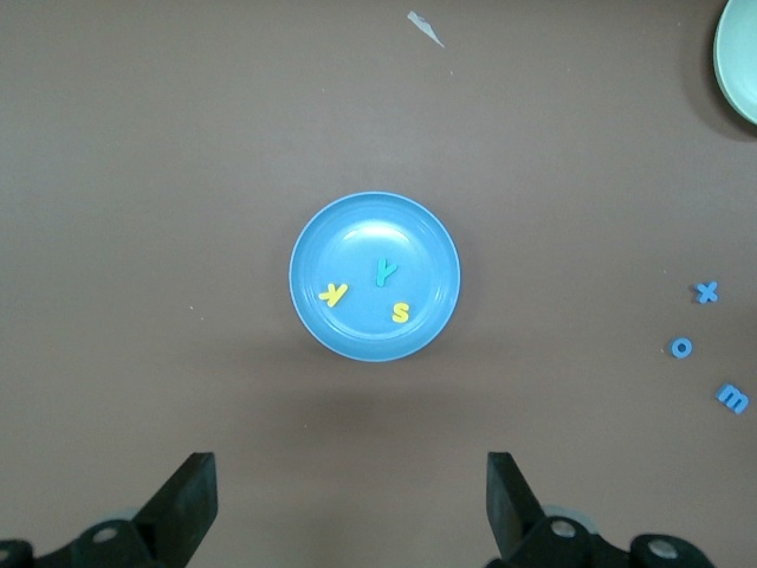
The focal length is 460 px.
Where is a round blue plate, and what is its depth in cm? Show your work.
Pixel: (355, 326)
Edge pixels: (289, 276), (460, 276)
Apparent span = 460 - 289 = 171 px
Actual span ≈ 19.9 cm
Distance from the camera = focal length × actual span / apparent span = 460 × 19.9 / 171 = 53.5 cm
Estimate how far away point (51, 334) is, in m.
0.557
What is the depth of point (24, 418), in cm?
56.8
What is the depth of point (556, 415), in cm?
58.1
